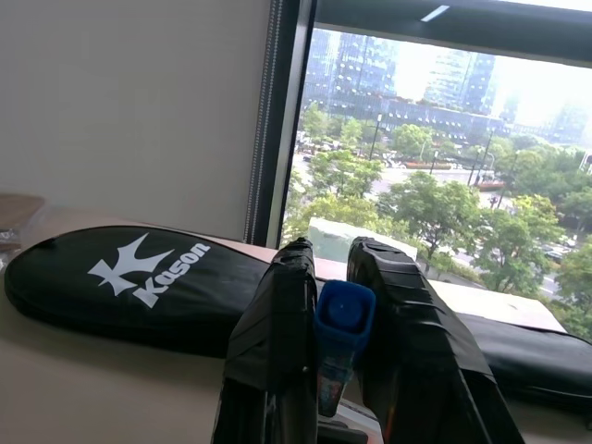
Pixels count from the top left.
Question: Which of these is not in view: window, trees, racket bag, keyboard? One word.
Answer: Keyboard

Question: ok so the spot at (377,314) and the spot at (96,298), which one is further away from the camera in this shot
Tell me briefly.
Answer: The spot at (96,298) sits farther back.

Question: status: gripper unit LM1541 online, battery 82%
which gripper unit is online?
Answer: LM1541

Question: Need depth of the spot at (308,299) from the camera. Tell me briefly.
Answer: Its depth is about 2.6 inches.

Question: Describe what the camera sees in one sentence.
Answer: A black gripper holds a small blue-topped object in front of a black Kason racket bag lying by a window that looks out on trees and tall buildings.

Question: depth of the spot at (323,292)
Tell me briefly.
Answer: Maybe 2.6 inches.

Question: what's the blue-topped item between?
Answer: The two black gripper jaws

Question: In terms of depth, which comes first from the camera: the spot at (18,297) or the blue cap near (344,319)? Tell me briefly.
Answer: The blue cap near (344,319) is in front.

